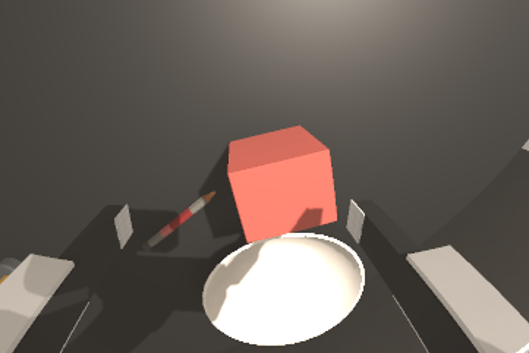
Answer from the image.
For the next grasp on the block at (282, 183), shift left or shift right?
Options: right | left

right

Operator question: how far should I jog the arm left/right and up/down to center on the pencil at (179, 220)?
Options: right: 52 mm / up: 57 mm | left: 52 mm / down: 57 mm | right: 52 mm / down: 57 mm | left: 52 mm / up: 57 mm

left: 52 mm / down: 57 mm

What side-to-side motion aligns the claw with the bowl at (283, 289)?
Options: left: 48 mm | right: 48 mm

right: 48 mm

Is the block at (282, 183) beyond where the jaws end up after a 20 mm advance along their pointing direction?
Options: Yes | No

Yes

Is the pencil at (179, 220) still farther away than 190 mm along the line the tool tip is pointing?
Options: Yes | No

No

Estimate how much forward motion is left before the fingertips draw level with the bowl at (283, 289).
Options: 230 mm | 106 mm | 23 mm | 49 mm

106 mm

